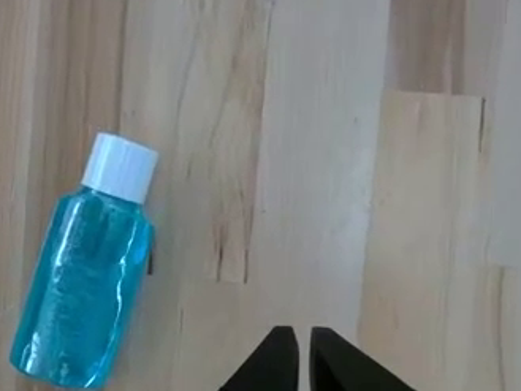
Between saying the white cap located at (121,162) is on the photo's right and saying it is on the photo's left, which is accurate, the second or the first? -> the second
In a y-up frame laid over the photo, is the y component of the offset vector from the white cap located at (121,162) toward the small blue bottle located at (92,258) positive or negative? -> negative
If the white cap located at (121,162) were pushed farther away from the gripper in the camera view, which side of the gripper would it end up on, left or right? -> left
